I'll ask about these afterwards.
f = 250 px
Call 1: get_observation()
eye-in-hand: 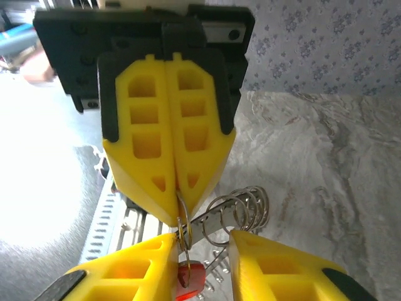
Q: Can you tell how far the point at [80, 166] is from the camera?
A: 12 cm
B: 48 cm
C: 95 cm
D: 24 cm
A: B
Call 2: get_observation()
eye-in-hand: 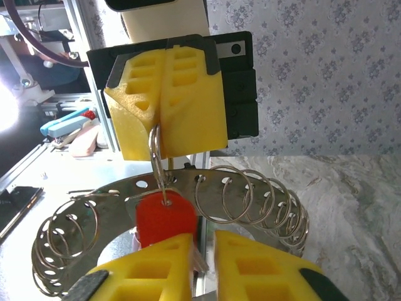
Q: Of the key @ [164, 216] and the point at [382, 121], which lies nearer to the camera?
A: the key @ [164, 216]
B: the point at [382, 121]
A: A
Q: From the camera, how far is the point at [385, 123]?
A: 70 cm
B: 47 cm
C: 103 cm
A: A
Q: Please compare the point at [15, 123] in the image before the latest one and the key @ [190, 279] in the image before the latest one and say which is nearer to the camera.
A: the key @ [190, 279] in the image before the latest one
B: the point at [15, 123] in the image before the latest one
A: A
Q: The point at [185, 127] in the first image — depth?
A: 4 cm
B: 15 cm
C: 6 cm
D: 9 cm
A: D
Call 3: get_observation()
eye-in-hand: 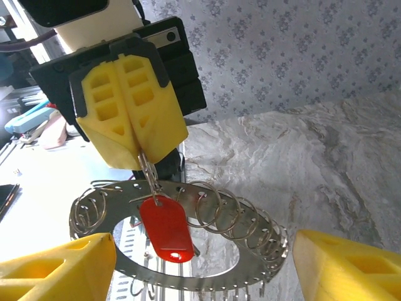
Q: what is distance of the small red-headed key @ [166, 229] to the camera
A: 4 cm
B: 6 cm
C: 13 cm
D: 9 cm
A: C
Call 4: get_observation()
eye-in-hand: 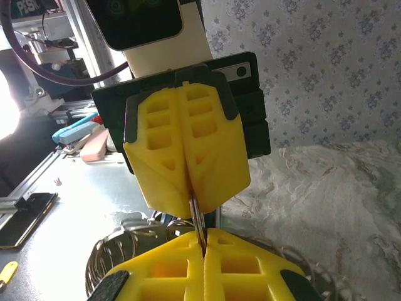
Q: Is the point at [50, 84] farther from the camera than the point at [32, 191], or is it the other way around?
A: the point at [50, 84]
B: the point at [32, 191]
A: A
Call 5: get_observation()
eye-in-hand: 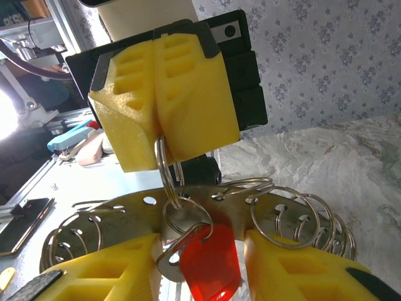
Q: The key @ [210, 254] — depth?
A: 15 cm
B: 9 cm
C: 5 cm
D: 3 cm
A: B
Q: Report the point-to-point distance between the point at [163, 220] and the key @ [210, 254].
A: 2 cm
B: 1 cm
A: A
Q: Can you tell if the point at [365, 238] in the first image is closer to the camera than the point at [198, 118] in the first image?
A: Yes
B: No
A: B
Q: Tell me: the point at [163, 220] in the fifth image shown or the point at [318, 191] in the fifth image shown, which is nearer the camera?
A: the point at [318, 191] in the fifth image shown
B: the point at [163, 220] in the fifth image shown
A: B
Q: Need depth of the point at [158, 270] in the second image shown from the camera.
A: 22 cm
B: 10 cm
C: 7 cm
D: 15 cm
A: C
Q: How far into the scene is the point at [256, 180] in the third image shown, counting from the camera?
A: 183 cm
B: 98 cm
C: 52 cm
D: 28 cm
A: C
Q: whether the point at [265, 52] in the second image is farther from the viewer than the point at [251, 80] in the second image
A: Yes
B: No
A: A
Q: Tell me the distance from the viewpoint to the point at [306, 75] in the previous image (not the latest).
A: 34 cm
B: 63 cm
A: B
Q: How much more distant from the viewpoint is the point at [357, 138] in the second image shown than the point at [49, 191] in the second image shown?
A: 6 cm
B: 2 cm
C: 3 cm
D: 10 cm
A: D
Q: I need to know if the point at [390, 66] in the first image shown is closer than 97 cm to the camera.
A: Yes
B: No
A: A
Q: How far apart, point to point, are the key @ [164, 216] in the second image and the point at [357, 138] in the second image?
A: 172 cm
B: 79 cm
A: B
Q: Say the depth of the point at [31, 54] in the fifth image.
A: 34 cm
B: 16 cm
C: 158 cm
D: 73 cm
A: D
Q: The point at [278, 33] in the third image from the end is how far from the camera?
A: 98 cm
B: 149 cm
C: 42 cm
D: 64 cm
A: D
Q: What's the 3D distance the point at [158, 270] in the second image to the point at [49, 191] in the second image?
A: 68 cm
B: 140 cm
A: A
